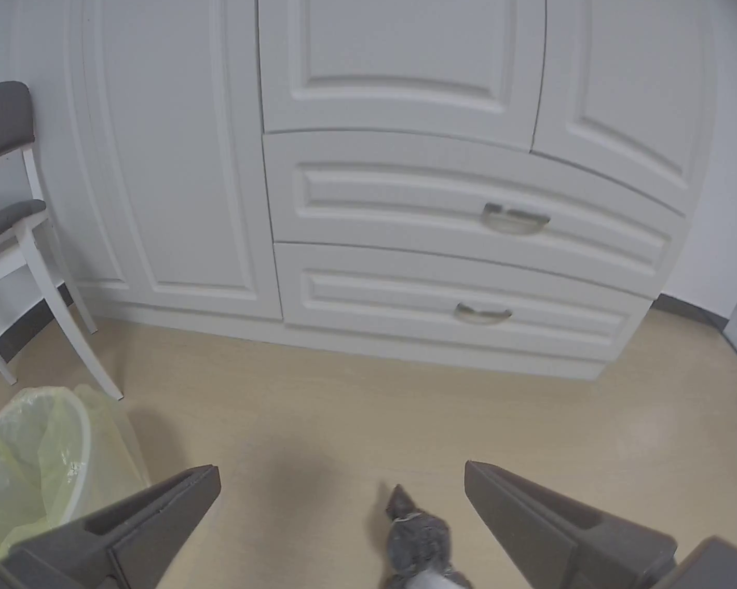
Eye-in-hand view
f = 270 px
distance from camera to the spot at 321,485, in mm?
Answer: 348 millimeters.
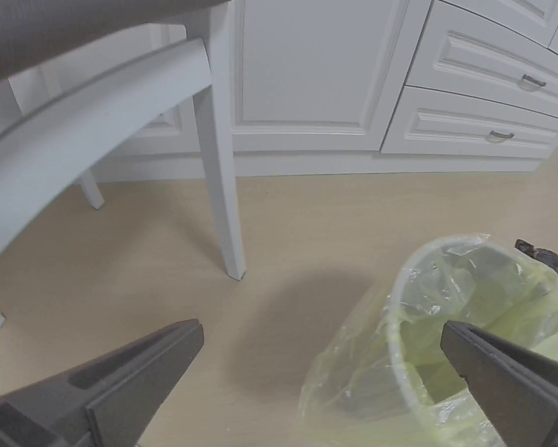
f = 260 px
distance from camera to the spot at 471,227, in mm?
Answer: 568 millimeters.
